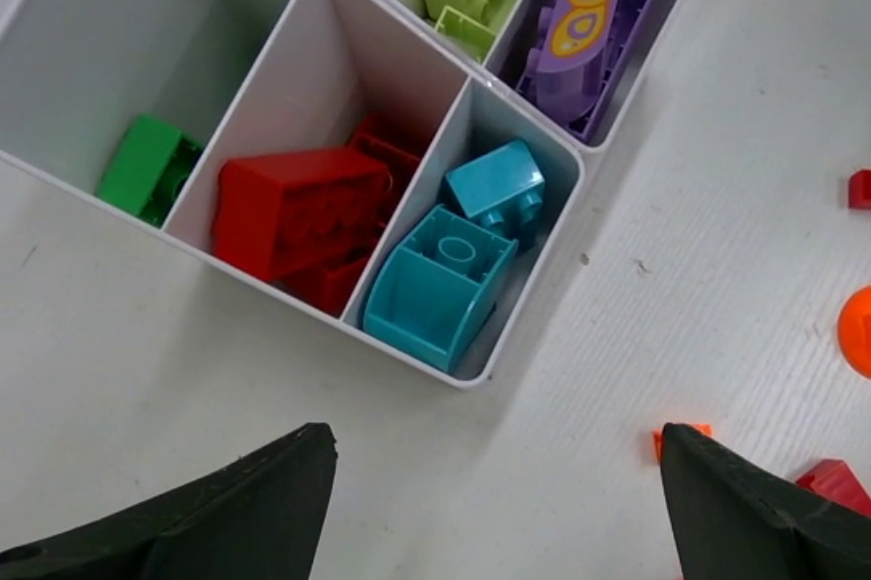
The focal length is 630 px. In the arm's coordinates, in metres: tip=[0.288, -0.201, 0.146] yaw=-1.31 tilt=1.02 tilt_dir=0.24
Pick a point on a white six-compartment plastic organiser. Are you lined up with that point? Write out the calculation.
White six-compartment plastic organiser: pixel (264, 63)
Where the gripper would land if lowered vertically: (495, 445)
Gap right in the picture ≈ -0.065 m
Gap up in the picture ≈ 0.108 m
Picture right, in the arm's axes = (cos(yaw), sin(yaw)) = (cos(-1.31), sin(-1.31)) = (0.258, -0.966)
Picture up, in the arm's axes = (-sin(yaw), cos(yaw)) = (0.966, 0.258)
Move = gap right × picture right + gap up × picture up = -0.065 × (0.258, -0.966) + 0.108 × (0.966, 0.258) = (0.088, 0.091) m
Target = tip + move = (0.288, -0.201) + (0.088, 0.091) = (0.376, -0.110) m
Length of the move = √(0.088² + 0.091²) = 0.127 m
Lined up (within 0.02 m)? 0.127 ≥ 0.02, so no
